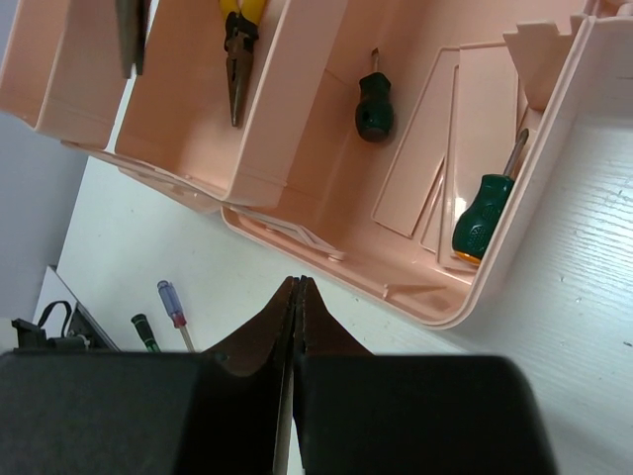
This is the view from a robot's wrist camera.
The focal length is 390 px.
Is the pliers seen at x=240, y=22 still farther away than 10 cm along the line the tool tip is pointing? Reply YES or NO.
YES
to reach the pliers seen at x=240, y=22 do the jaws go right? Reply YES or NO.
NO
With 13 cm more along my pointing direction, would I still be short of the pink toolbox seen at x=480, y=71? Reply YES or NO.
YES
How far left or right should I steer the arm to line up with the pink toolbox in centimetres? Roughly is fine. Count right as positive.
+13
How far in front of the end effector tip, along its axis, is the black-and-green screwdriver seen at x=374, y=111 in centimetres? Roughly is fine.
22
